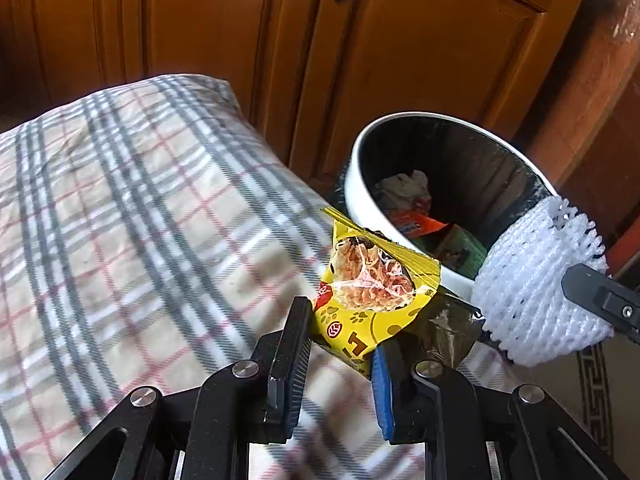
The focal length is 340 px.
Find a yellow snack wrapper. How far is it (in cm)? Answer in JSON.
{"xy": [377, 283], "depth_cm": 10.7}
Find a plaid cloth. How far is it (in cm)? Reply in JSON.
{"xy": [122, 241], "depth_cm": 18.6}
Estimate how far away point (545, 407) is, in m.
0.058
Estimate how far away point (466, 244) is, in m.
0.333
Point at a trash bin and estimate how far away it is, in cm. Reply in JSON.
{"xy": [482, 183], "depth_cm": 35.2}
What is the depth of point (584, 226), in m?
0.138
